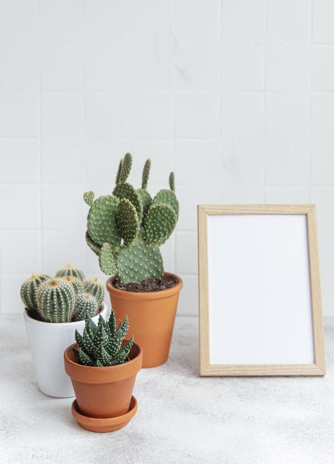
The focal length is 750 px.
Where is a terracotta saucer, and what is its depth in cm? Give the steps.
Pixel: (104, 422)
Endpoints: (75, 420), (134, 415)
Apparent size = √((134 - 75)² + (420 - 415)²) = 59 px
Actual size ≈ 6.9 cm
Depth = focal length · actual size / apparent size = 750 · 6.9 / 59 = 87.7 cm
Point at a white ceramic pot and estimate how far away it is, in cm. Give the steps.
Pixel: (53, 352)
Endpoints: (48, 396), (57, 324)
Apparent size = √((57 - 48)² + (396 - 324)²) = 73 px
Actual size ≈ 9.2 cm
Depth = focal length · actual size / apparent size = 750 · 9.2 / 73 = 94.5 cm
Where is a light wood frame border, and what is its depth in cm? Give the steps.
Pixel: (314, 294)
Endpoints: (256, 204), (267, 375)
Apparent size = √((267 - 256)² + (375 - 204)²) = 171 px
Actual size ≈ 23.4 cm
Depth = focal length · actual size / apparent size = 750 · 23.4 / 171 = 102.6 cm
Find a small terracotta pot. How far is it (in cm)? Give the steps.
Pixel: (148, 317)
Endpoints: (115, 276), (165, 361)
Apparent size = √((165 - 115)² + (361 - 276)²) = 99 px
Actual size ≈ 13.8 cm
Depth = focal length · actual size / apparent size = 750 · 13.8 / 99 = 104.5 cm
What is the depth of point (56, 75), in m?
1.209
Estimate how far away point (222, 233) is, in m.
1.050
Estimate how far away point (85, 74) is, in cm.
120.8
